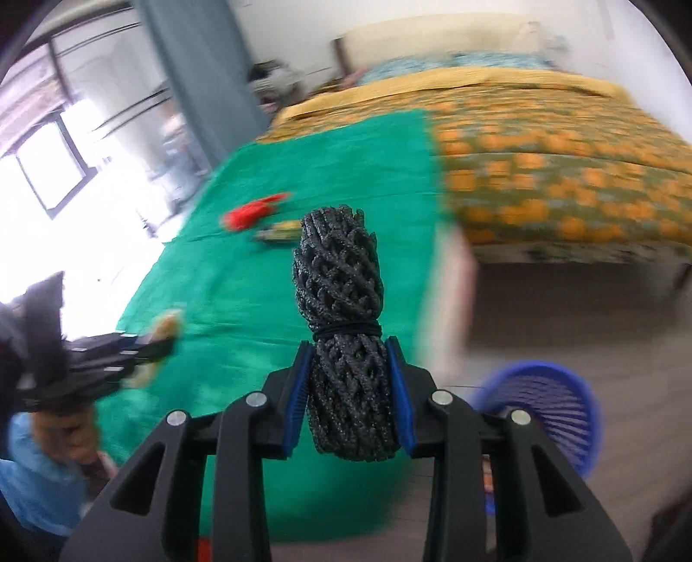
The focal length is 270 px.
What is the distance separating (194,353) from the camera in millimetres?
283

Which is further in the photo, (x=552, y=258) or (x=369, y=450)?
(x=552, y=258)

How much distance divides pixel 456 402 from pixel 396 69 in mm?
2058

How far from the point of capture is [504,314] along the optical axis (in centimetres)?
66.8

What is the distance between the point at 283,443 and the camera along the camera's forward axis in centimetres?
6.1

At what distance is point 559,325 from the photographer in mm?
570

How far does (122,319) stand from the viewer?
42.3 centimetres

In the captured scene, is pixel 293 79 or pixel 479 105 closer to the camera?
pixel 479 105

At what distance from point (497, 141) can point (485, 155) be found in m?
0.049

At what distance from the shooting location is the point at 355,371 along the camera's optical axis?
3.86 inches

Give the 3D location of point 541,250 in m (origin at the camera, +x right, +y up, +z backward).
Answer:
(0.474, 0.086, -0.514)

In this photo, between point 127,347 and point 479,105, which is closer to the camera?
point 127,347

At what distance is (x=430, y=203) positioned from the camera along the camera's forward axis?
0.328 meters

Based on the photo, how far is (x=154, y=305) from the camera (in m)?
0.402

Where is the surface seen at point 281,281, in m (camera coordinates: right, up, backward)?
(-0.079, 0.005, -0.319)

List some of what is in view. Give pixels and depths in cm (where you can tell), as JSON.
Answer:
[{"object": "orange-patterned bedspread", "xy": [562, 173]}, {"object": "cloth", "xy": [260, 281], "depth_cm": 33.4}, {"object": "gold-green packet", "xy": [281, 231], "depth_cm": 37.0}, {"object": "red wrapper", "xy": [251, 212], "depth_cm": 43.3}, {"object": "blue ribbed basket", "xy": [545, 411], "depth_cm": 38.5}]

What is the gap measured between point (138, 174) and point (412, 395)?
344.0 cm

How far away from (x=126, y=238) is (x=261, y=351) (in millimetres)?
3329
